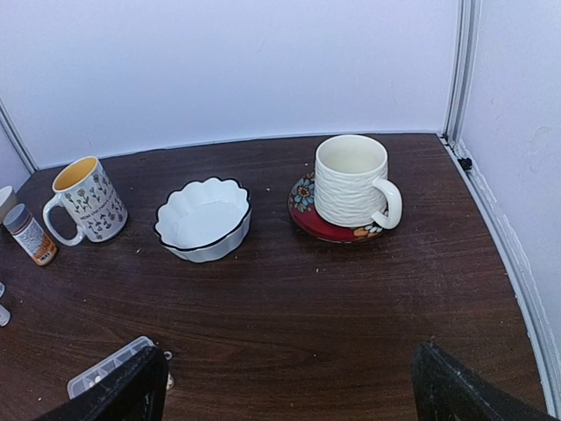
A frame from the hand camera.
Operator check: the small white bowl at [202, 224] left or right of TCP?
left
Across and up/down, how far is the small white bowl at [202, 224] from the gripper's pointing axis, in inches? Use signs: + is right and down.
[-5, 4]
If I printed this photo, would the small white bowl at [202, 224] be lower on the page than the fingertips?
no
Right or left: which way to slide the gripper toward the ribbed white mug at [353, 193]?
right
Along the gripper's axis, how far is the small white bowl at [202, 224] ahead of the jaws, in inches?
12
